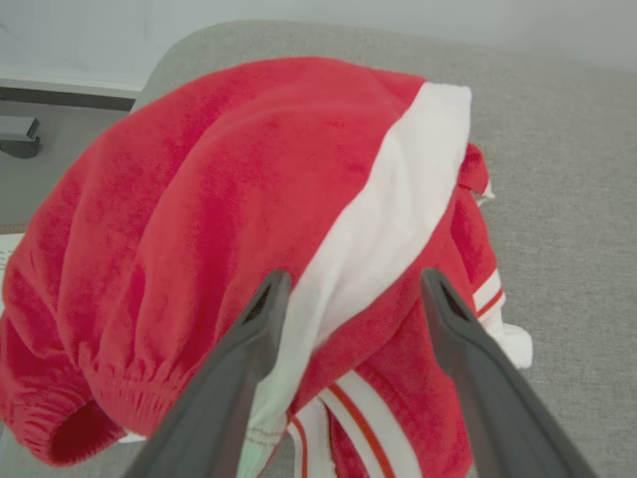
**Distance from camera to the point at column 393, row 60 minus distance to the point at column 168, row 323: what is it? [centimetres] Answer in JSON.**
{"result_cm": 14.9}

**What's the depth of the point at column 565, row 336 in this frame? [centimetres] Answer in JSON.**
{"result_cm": 15.9}

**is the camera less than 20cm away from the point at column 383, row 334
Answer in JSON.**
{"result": true}

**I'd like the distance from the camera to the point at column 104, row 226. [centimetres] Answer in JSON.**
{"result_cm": 12.3}

